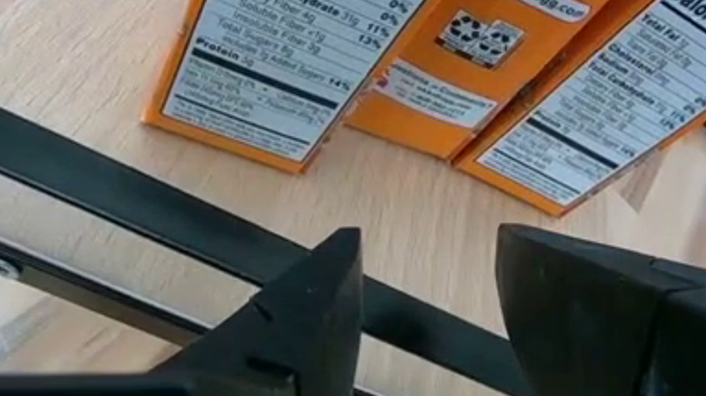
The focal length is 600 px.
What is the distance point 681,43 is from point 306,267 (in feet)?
0.366

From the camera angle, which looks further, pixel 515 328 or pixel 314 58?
pixel 314 58

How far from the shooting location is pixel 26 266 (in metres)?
0.125

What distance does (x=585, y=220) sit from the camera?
0.210 metres

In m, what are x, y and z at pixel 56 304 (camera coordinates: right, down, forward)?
(-0.130, 0.046, 0.269)

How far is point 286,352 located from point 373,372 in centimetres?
9.0

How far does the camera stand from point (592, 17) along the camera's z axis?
0.475ft

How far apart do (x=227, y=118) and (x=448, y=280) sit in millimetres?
79

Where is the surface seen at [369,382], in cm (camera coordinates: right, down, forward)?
(0.4, 4.4, 14.7)

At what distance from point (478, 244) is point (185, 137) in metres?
0.093

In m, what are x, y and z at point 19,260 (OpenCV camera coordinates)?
(-0.068, 0.013, 0.124)

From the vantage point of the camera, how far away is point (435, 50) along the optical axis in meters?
0.146

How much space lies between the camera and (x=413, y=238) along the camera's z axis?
0.176m

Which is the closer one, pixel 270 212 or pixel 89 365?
pixel 270 212

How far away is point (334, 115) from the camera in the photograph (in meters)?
0.139

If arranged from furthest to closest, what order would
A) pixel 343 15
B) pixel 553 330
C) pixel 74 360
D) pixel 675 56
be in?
pixel 74 360, pixel 675 56, pixel 343 15, pixel 553 330

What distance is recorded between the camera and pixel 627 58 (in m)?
0.146

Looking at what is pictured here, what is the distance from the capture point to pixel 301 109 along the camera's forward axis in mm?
138

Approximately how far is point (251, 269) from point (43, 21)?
3.76 inches

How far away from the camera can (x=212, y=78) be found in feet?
0.430

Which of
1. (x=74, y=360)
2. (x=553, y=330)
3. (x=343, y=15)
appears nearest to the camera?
(x=553, y=330)

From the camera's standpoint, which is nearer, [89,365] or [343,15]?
[343,15]

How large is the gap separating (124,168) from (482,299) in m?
0.111
